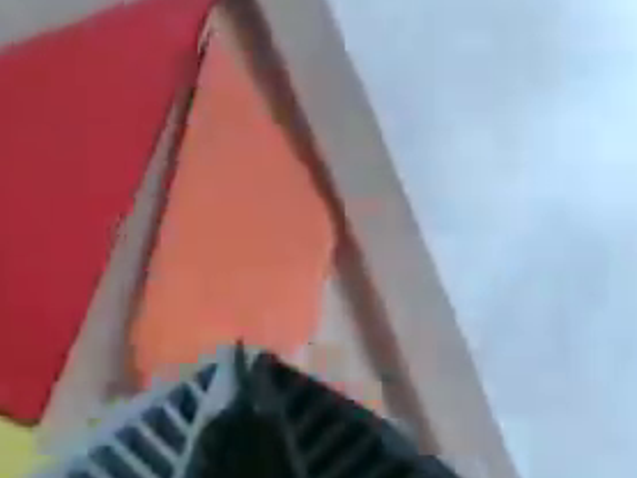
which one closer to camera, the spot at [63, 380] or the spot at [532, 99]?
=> the spot at [63, 380]
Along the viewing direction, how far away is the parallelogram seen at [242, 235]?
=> around 0.146 m
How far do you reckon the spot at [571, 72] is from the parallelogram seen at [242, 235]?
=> around 0.060 m
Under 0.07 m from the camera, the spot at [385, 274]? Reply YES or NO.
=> NO
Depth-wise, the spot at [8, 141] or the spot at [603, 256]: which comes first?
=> the spot at [8, 141]
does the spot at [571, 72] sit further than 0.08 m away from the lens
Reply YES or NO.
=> YES
